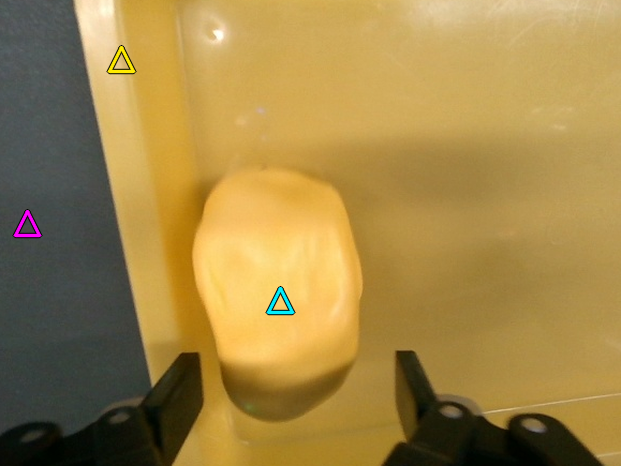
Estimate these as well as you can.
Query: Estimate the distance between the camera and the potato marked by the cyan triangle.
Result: 147 mm
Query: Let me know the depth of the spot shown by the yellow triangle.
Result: 138 mm
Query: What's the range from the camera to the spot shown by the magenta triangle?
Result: 177 mm
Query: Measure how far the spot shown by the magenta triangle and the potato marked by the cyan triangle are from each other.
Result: 115 mm
